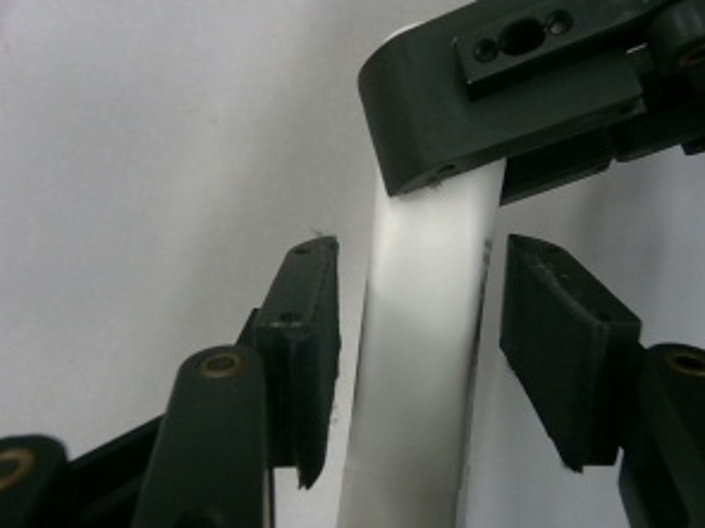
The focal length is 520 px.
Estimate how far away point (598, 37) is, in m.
0.058
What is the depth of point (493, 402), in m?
0.168
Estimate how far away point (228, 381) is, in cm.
7.5
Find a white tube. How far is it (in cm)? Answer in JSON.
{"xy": [433, 223], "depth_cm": 7.1}
